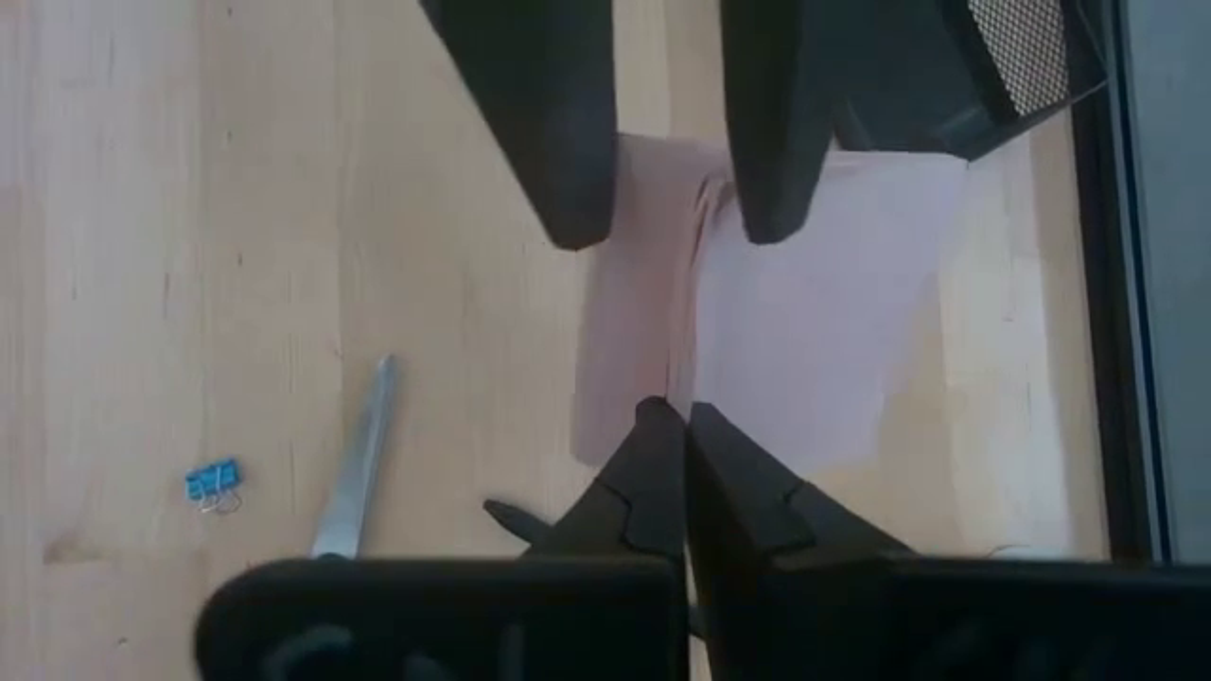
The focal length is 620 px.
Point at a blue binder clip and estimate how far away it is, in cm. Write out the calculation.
Pixel: (212, 481)
Edges: (208, 463), (221, 513)
Span in pixels = √((221 − 208)² + (513 − 463)²) = 52 px
Actual span ≈ 1.8 cm
Distance from the camera = focal length × actual span ÷ span in pixels = 620 × 1.8 ÷ 52 = 21.5 cm
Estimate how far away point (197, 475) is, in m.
0.215
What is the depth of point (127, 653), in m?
0.208
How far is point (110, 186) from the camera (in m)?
0.215
